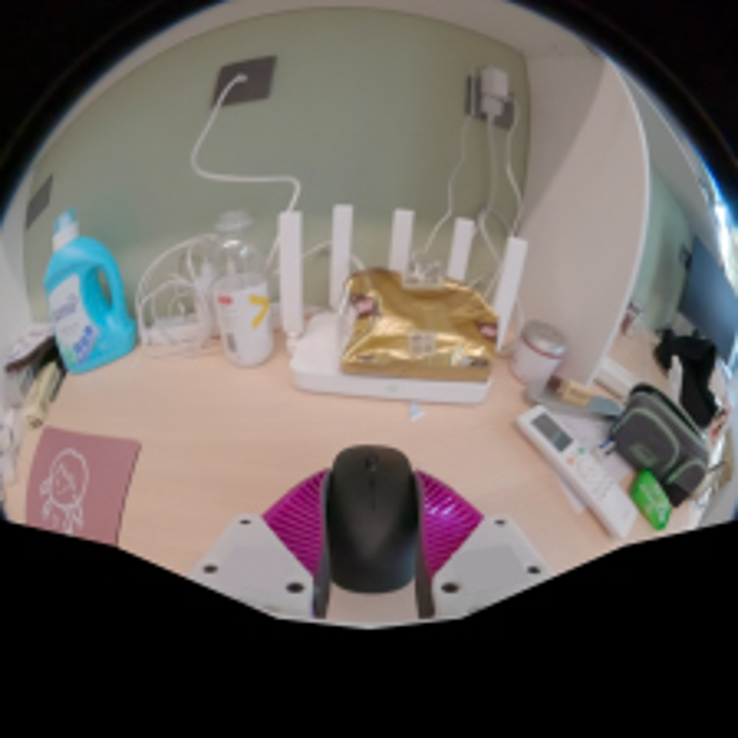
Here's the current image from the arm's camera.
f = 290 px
**Question:** Camera-to-crinkled gold bag at pixel (426,324) range, in centimeters?
**Answer:** The crinkled gold bag at pixel (426,324) sits about 27.7 cm away.

**Question:** Camera-to-pale wooden desk at pixel (232,446) range, in centimeters?
**Answer:** The pale wooden desk at pixel (232,446) sits about 24.5 cm away.

**Question:** Camera-to-point (357,202) range, in centimeters?
**Answer:** Point (357,202) sits about 36.5 cm away.

**Question:** Camera-to-mouse at pixel (373,512) range, in centimeters?
**Answer:** The mouse at pixel (373,512) sits about 11.5 cm away.

**Question:** Camera-to-point (591,228) range, in centimeters?
**Answer:** Point (591,228) sits about 25.4 cm away.

**Question:** Camera-to-point (545,505) range, in centimeters?
**Answer:** Point (545,505) sits about 20.9 cm away.

